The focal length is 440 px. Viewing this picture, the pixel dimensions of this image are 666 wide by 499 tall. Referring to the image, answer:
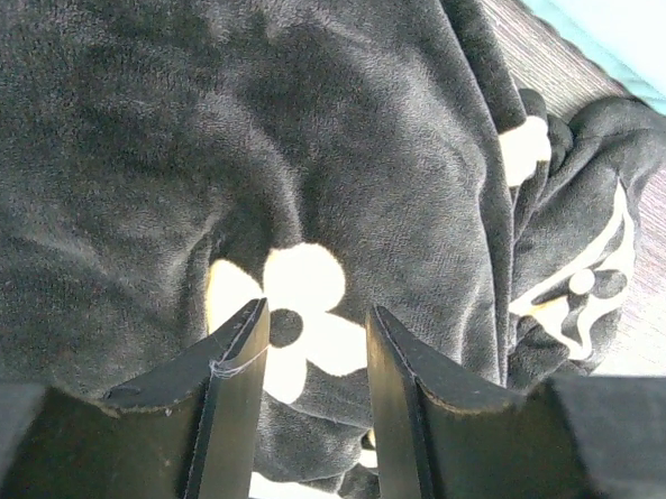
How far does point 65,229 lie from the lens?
17.5 cm

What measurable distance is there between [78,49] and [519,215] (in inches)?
10.13

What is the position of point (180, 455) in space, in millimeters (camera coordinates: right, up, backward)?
(-21, -28, -59)

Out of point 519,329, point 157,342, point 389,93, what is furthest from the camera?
point 519,329

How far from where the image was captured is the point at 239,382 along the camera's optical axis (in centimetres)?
10.1

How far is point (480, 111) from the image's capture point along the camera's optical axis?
0.22 m

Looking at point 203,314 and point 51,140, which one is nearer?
point 51,140

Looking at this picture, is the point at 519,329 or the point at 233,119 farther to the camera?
the point at 519,329

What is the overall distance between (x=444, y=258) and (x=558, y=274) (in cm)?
14.8

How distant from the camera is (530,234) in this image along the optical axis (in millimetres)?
302

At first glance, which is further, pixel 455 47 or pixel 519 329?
pixel 519 329

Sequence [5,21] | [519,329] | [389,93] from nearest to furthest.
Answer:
[5,21] → [389,93] → [519,329]

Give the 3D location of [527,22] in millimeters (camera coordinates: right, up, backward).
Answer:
(147, 172, -336)

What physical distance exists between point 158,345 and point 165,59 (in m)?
0.13

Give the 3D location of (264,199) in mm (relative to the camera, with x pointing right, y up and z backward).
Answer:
(-30, 22, -192)

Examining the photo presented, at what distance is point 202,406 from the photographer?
71 millimetres

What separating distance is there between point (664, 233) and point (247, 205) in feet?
1.46

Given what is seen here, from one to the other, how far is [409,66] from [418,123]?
0.03 meters

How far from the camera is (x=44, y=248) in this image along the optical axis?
17.9cm

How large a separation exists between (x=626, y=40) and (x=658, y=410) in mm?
436

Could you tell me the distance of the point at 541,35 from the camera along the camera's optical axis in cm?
34.3

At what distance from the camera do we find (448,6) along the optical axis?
212 mm

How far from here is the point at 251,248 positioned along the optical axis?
0.21 metres
